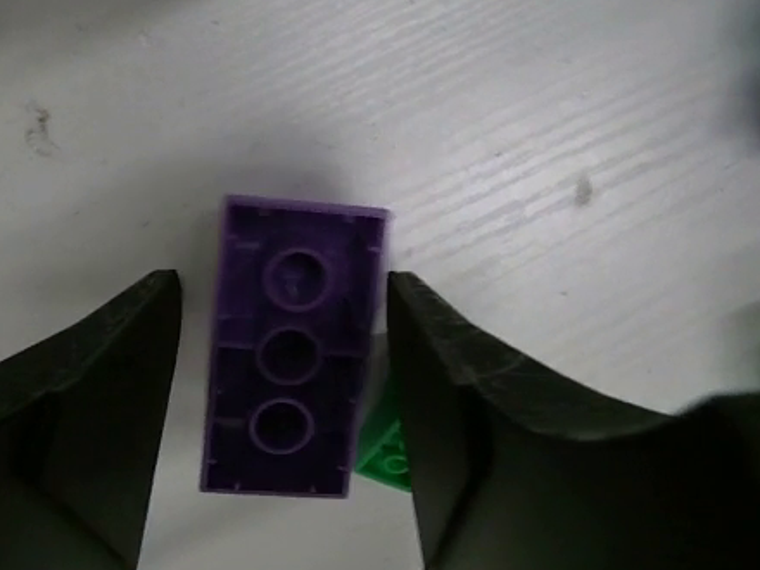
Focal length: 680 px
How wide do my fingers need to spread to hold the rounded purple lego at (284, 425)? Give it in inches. Roughly 0.5 inches
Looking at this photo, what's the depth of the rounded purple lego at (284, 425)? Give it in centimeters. Roughly 14.0 centimeters
